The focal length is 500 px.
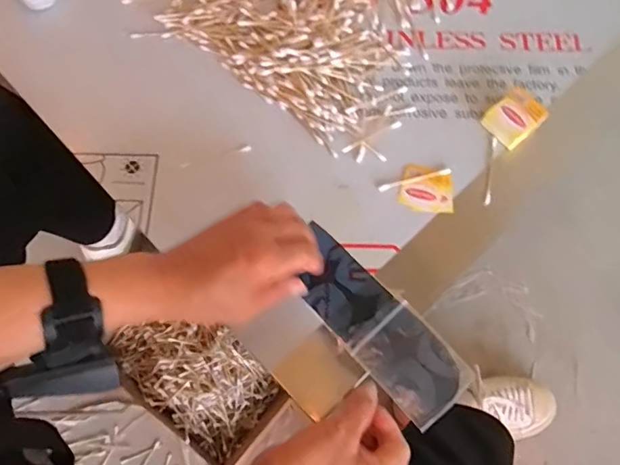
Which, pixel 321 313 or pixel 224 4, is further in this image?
pixel 224 4

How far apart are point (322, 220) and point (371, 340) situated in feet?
0.39

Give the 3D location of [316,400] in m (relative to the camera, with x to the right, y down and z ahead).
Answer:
(0.005, 0.140, 0.417)

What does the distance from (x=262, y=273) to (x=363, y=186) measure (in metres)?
0.17

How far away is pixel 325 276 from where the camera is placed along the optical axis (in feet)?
1.49

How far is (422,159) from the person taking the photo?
1.607 ft

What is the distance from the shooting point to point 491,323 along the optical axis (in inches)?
35.14

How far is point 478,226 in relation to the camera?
471 millimetres

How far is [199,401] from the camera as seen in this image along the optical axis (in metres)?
0.78

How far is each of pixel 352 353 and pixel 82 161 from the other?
12.36 inches

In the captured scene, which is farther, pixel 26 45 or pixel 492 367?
pixel 492 367

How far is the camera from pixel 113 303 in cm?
32.8

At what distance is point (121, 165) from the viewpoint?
0.49 m

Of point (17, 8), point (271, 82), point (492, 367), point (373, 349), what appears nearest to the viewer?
point (373, 349)

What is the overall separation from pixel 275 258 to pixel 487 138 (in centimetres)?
26.8

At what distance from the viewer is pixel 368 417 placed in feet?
1.24

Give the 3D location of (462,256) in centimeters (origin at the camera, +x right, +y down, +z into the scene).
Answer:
(14.1, 2.2, 46.3)

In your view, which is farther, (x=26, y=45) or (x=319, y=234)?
(x=26, y=45)

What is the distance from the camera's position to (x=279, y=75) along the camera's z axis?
0.50 m

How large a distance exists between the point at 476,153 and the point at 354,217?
0.14 m

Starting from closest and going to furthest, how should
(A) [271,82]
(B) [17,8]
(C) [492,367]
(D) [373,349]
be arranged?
(D) [373,349] < (A) [271,82] < (B) [17,8] < (C) [492,367]

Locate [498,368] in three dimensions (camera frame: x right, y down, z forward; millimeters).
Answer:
(321, 232, 855)

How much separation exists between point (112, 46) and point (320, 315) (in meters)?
0.36
